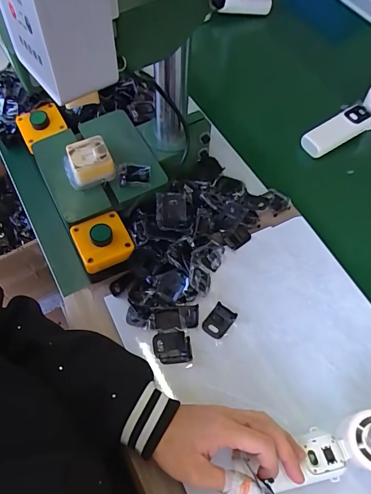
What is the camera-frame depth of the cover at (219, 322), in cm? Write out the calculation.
Edges: (229, 308), (209, 335)
True size across the view ≈ 4.2 cm
Apparent size = √((229 - 209)² + (335 - 308)²) = 34 px
Focal length ≈ 370 px
Depth = focal length × true size / apparent size = 370 × 4.2 / 34 = 45.7 cm
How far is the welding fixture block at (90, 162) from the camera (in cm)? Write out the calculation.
Edges: (65, 170), (111, 155)
True size across the view ≈ 6.8 cm
Apparent size = √((111 - 65)² + (170 - 155)²) = 48 px
Depth = focal length × true size / apparent size = 370 × 6.8 / 48 = 52.4 cm
